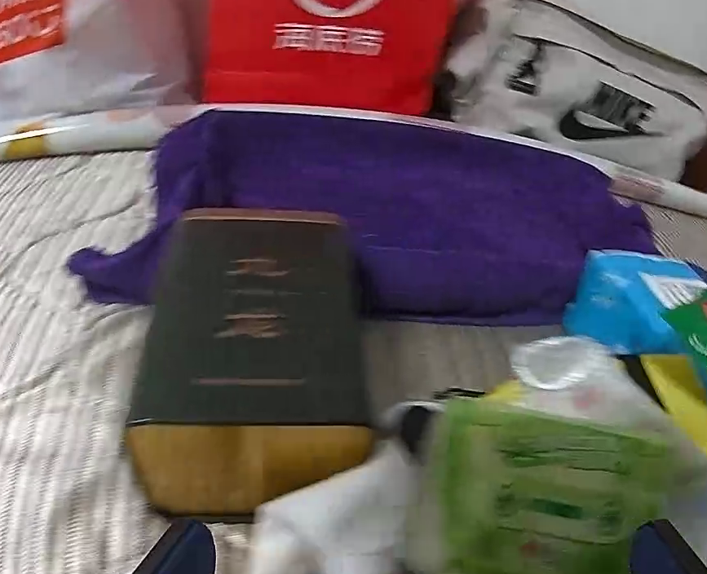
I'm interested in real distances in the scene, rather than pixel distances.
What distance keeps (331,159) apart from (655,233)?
1.066 ft

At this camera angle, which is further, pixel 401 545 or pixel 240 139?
pixel 240 139

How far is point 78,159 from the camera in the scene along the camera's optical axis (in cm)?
38.8

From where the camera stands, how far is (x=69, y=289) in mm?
259

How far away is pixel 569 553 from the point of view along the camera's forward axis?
11.7 centimetres

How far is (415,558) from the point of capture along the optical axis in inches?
5.42

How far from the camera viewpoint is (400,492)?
14.5cm

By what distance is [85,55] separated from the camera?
1.156 ft

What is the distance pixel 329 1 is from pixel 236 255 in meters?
0.340

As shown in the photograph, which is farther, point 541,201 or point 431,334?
point 541,201

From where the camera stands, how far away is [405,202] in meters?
0.370

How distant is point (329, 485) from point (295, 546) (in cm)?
2.4

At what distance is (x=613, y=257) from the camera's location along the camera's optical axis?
0.822 feet

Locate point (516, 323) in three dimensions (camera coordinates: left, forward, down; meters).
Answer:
(-0.094, 0.280, 0.020)

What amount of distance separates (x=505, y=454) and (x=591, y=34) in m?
0.500

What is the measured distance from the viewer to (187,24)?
436 millimetres

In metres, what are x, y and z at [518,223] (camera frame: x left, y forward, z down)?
(-0.125, 0.372, -0.052)

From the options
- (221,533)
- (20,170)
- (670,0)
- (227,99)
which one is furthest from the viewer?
(670,0)

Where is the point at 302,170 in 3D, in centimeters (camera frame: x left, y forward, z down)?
(4.1, 38.5, -9.1)

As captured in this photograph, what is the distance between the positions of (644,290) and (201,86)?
17.26 inches

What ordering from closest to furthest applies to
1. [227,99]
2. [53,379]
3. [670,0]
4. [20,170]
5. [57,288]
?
[53,379], [57,288], [20,170], [227,99], [670,0]

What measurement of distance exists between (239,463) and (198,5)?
46.5 cm

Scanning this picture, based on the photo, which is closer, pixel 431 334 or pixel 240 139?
pixel 431 334
